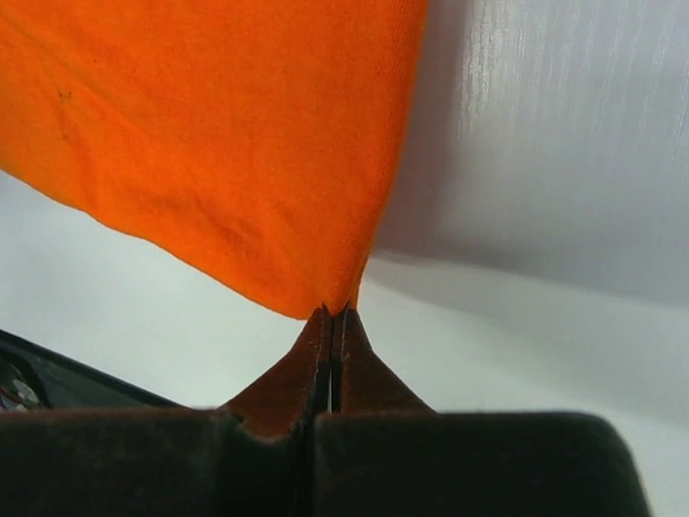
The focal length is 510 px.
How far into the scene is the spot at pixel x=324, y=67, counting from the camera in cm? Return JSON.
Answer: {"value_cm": 12.9}
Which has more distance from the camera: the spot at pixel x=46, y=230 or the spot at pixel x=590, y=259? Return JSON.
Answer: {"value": "spot at pixel x=46, y=230"}
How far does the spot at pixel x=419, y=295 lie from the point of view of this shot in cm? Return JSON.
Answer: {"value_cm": 17.5}
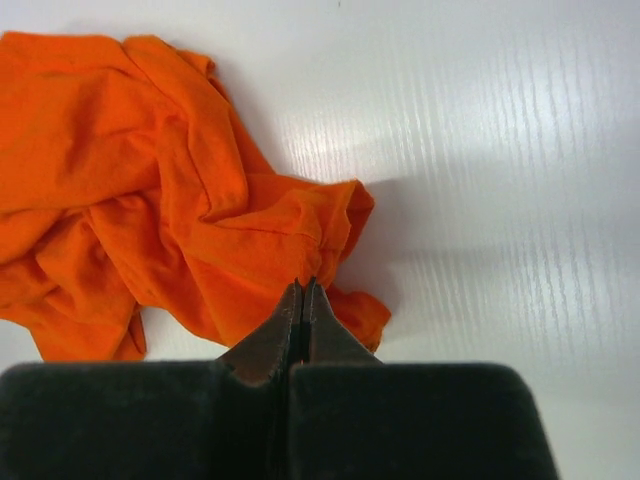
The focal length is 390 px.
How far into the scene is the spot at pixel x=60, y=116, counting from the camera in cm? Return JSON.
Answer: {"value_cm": 20.3}
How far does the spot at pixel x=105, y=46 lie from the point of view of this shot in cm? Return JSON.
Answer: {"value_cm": 20.7}
